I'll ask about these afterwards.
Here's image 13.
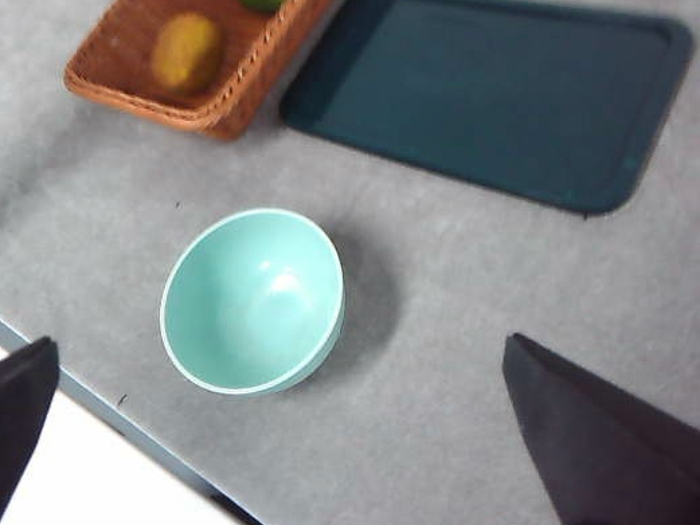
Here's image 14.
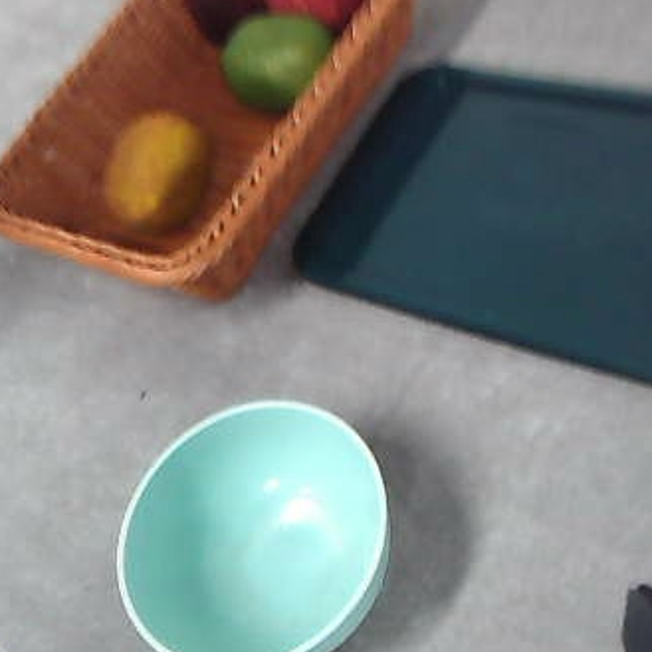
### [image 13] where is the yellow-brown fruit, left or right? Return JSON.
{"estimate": "left"}

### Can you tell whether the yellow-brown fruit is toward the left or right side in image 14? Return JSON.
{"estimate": "left"}

